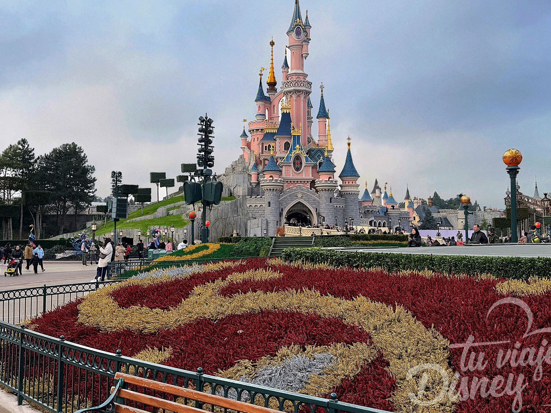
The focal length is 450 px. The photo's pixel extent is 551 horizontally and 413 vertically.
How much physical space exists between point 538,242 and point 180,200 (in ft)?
213

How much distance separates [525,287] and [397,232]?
135 feet

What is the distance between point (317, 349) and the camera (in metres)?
5.17

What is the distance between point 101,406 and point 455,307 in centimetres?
424

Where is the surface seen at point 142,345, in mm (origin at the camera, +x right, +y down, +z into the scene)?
(-1850, 1935, 6320)

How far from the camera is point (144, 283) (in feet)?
34.1

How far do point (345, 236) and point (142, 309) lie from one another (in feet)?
74.5

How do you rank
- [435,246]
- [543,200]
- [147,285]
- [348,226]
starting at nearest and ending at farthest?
[147,285] < [435,246] < [543,200] < [348,226]

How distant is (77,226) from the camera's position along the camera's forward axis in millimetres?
74305

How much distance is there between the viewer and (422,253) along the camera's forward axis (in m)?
10.0

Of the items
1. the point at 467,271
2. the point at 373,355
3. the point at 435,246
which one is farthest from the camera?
the point at 435,246

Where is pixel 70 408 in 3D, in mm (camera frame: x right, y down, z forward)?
(-2391, 2369, 5316)

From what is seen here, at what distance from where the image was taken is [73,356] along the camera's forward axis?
4830 mm

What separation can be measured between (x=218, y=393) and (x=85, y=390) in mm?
1454

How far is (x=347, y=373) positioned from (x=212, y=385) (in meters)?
1.54

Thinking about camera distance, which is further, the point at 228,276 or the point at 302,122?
the point at 302,122

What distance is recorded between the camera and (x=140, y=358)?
5.86 meters

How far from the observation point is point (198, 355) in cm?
554

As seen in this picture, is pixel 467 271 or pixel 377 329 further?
pixel 467 271

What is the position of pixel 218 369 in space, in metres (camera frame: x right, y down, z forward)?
(-0.64, 1.85, 5.14)

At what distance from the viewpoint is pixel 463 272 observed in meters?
8.44

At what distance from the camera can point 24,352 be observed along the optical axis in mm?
5708
